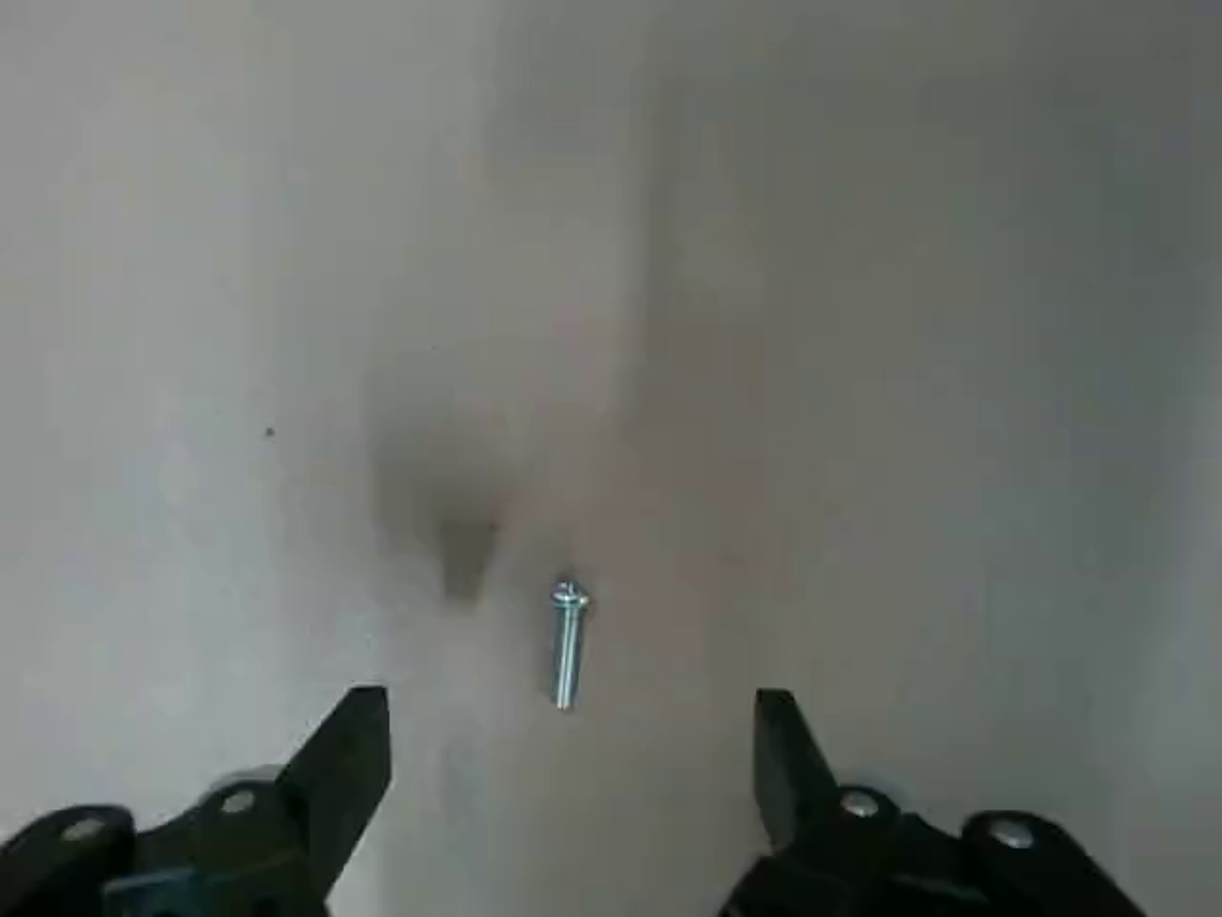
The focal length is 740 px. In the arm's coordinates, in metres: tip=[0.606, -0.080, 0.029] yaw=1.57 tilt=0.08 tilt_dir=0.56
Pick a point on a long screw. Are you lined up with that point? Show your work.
Long screw: at (568, 646)
Where the gripper would land: (578, 648)
Error right in the image ≈ -0.002 m
Error up in the image ≈ 0.001 m
Image right, in the arm's axes = (cos(yaw), sin(yaw)) = (cos(1.57), sin(1.57)) = (0.001, 1.000)
Image up, in the arm's axes = (-sin(yaw), cos(yaw)) = (-1.000, 0.001)
Move = error right × image right + error up × image up = -0.002 × (0.001, 1.000) + 0.001 × (-1.000, 0.001) = (-0.001, -0.002) m
Goal = tip + move = (0.606, -0.080) + (-0.001, -0.002) = (0.605, -0.082) m
Distance to move = √((-0.001)² + (-0.002)²) = 0.002 m
Lined up (within 0.02 m)? 0.002 < 0.02, so yes
